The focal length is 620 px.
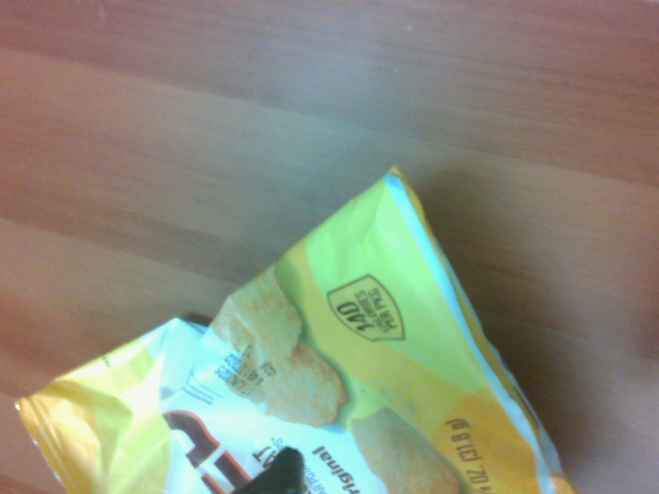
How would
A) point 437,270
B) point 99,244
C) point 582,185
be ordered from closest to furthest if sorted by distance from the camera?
point 437,270, point 582,185, point 99,244

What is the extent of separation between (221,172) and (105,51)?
0.052 metres

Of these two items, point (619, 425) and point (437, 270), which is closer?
point (437, 270)

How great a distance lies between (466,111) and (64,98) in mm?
128

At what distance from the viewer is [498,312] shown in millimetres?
179

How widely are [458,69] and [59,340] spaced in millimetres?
167

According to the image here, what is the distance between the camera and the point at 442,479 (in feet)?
0.517

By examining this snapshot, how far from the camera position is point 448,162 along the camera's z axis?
0.173 metres

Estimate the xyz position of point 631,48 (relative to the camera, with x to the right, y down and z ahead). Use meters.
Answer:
(0.074, -0.047, 0.155)

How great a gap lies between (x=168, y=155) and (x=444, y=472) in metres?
0.123

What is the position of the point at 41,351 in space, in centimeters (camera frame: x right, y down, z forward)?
(-10.6, 4.1, 23.2)

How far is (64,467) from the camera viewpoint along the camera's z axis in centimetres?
19.4

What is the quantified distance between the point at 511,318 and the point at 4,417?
0.643 ft

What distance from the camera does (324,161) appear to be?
0.602 feet

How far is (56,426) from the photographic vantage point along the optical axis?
7.70 inches

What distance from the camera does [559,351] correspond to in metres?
0.176

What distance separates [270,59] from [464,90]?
5.6 cm

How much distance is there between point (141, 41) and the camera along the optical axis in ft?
0.629

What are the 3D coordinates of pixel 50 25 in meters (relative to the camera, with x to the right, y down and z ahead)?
(-0.088, -0.068, 0.199)

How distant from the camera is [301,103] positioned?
0.182 meters

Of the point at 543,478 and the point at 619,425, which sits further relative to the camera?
the point at 619,425

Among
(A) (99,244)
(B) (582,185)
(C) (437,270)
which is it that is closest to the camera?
(C) (437,270)
